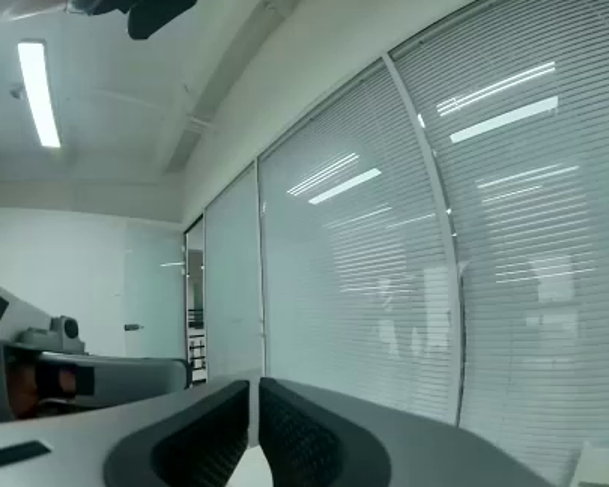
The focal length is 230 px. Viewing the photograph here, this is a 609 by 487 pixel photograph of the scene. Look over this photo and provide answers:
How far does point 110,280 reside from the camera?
2.28 metres

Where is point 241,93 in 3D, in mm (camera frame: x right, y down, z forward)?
(-610, -1616, 2177)

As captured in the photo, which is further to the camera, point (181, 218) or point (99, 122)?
point (181, 218)

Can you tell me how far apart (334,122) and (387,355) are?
1187 millimetres

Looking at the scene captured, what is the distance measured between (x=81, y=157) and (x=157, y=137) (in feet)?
4.19

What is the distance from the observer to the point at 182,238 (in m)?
3.19

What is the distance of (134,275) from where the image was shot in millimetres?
2528

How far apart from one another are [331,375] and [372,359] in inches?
9.83

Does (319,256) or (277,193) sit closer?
(319,256)

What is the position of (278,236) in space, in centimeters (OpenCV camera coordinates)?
(-16.3, -4.5, 146.3)

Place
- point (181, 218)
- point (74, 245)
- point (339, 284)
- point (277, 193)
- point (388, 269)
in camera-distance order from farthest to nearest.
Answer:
point (181, 218), point (74, 245), point (277, 193), point (339, 284), point (388, 269)

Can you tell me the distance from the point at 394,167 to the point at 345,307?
0.65 metres

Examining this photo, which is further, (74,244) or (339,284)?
(74,244)

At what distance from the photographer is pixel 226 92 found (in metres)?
2.42

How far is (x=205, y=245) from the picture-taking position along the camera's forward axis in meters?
2.44

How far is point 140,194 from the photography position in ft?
9.59

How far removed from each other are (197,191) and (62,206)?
1988mm

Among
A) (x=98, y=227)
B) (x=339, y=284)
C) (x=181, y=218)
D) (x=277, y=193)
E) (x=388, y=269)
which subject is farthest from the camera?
(x=181, y=218)

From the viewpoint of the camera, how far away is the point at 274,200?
154.0 centimetres

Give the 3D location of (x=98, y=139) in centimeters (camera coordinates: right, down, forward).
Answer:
(-277.3, -159.5, 229.0)

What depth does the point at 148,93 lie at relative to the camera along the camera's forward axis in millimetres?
2045

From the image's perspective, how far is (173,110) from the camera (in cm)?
233.6

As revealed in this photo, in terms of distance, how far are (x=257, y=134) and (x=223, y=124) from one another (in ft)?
3.08
